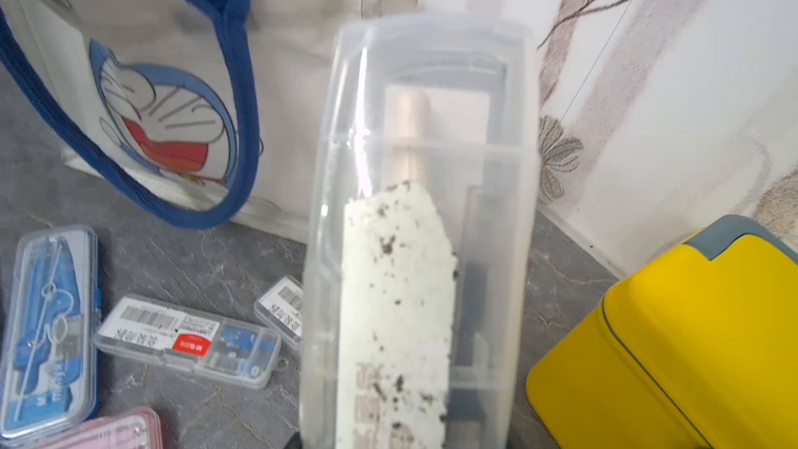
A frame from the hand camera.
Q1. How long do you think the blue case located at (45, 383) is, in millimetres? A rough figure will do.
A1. 159 millimetres

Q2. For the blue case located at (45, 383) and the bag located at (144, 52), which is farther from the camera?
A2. the blue case

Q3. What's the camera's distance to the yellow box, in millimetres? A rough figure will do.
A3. 185 millimetres

